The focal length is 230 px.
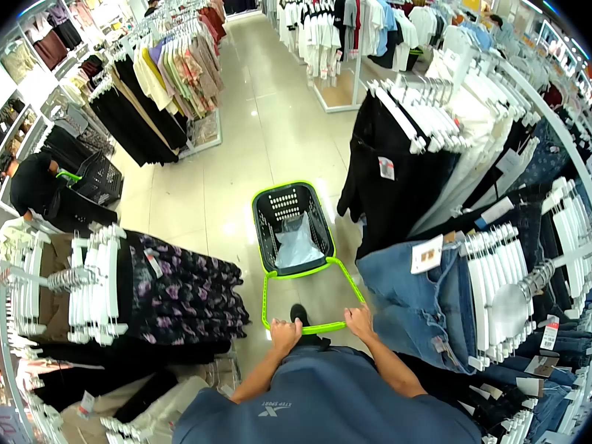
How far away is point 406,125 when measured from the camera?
513 millimetres

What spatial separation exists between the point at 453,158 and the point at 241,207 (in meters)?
1.61

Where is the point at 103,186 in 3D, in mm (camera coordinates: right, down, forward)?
(-2216, -464, 1901)

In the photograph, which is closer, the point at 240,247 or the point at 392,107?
the point at 392,107

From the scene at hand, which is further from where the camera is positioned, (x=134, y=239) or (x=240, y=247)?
(x=240, y=247)

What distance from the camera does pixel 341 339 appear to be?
1292mm

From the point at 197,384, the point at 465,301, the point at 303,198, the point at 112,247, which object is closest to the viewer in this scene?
the point at 465,301

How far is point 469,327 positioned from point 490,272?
5.23 inches

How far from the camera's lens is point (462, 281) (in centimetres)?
40.3

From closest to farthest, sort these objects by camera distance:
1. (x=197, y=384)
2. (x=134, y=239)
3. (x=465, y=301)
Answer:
(x=465, y=301), (x=134, y=239), (x=197, y=384)

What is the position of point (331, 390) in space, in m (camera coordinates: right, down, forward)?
(0.055, 0.247, 0.266)

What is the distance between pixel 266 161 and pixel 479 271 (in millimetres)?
1892

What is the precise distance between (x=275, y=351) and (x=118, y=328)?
0.43m

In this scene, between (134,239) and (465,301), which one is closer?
(465,301)

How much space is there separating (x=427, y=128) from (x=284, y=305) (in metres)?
1.38

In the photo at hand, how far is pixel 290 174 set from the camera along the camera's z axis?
197.3 centimetres

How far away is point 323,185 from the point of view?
6.469 feet

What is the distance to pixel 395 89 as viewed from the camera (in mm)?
585

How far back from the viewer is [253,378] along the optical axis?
1.436ft

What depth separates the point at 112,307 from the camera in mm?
390

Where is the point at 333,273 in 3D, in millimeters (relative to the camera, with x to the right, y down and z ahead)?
(262, 353, 1531)

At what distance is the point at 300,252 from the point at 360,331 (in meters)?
0.82

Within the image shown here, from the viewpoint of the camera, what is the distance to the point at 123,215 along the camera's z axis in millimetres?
1972
